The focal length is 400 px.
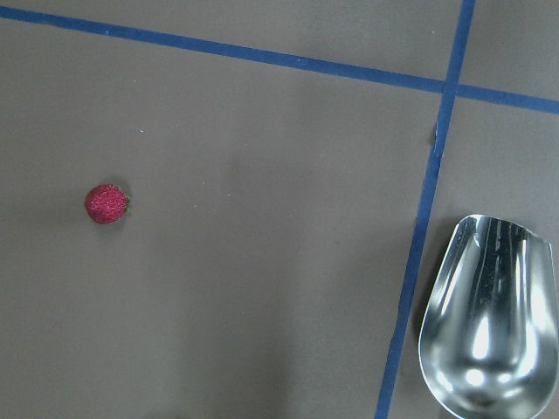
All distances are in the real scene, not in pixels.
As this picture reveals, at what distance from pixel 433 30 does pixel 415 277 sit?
197 mm

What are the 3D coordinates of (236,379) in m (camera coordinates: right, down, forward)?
(-0.037, 0.142, 0.335)

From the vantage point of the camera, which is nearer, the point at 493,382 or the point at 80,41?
the point at 493,382

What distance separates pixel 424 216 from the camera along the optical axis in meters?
0.32

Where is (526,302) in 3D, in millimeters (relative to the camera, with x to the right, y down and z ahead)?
(181, 70, 297)

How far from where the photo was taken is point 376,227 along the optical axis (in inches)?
12.83

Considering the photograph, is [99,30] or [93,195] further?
[99,30]

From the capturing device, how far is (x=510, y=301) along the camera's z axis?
299mm

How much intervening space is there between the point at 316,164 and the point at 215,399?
213 millimetres

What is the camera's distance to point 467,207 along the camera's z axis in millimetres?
320

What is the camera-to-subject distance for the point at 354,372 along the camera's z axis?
1.076 ft

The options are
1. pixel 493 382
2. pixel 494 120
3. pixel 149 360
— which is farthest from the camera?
pixel 149 360

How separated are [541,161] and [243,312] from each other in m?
0.27

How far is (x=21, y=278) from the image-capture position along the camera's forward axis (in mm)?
349

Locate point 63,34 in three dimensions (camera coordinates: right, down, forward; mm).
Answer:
(-186, -149, 345)

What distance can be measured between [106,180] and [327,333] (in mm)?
225

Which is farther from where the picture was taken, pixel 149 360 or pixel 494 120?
pixel 149 360

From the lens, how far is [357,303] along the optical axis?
327 millimetres

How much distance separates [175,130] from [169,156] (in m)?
0.02

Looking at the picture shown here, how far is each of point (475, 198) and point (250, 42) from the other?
8.72 inches

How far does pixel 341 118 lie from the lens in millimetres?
327

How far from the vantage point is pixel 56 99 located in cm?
34.6

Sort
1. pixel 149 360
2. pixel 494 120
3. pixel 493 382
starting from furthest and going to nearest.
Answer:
pixel 149 360, pixel 494 120, pixel 493 382
